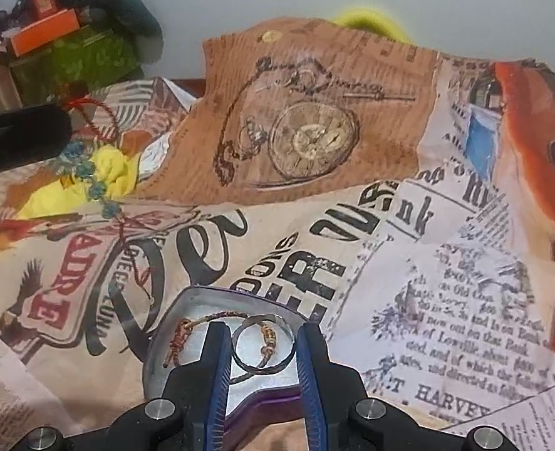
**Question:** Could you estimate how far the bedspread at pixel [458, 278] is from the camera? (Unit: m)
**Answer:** 0.253

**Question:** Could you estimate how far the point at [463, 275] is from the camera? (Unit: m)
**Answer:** 0.254

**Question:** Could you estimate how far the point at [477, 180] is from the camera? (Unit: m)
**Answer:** 0.362

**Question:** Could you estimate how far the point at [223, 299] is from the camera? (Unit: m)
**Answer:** 0.234

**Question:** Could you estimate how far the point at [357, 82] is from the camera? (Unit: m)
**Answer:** 0.539

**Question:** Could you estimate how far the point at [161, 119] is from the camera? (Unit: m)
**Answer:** 0.936

